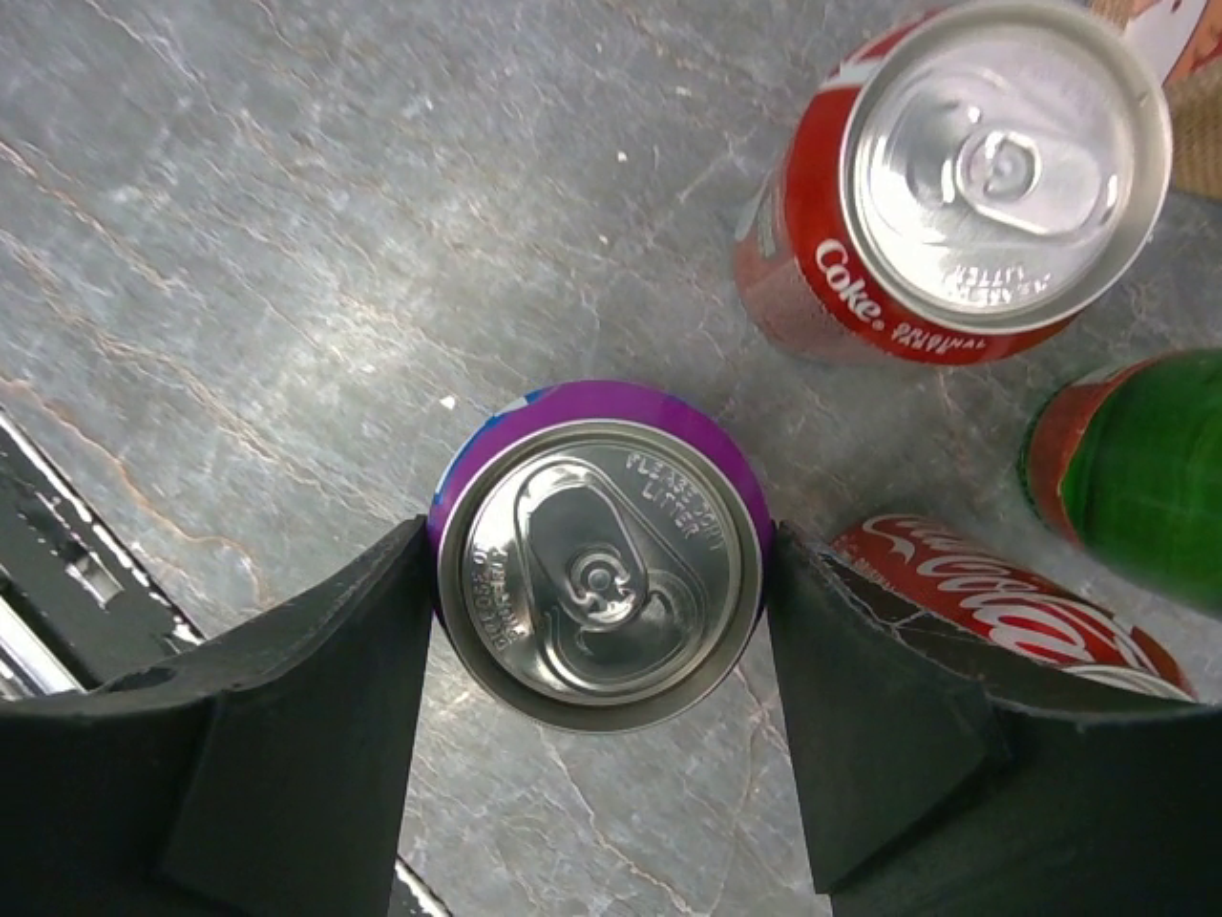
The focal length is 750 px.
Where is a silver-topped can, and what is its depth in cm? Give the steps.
Location: (600, 526)
Opposite edges: (579, 383), (628, 729)
Size in the image = sqrt((628 - 579)^2 + (729 - 383)^2) = 349 px
Real size: about 6.0 cm
Distance from the camera = focal length * real size / size in the image = 750 * 6.0 / 349 = 12.9 cm
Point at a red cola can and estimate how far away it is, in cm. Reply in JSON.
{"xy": [969, 182], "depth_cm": 12.3}
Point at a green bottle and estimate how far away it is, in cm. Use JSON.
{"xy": [1121, 453], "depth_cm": 18.5}
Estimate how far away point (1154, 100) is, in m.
0.120
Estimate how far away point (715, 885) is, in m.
0.266
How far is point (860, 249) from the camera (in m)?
0.126
